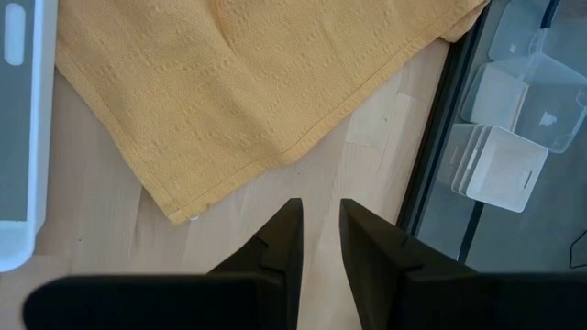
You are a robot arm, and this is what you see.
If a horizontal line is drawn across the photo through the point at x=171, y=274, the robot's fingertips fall above it.
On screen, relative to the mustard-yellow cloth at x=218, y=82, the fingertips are lower.
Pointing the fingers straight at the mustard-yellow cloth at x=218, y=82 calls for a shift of 7.2cm left and 3.2cm up.
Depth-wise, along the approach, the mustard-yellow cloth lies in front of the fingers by 16.2cm.
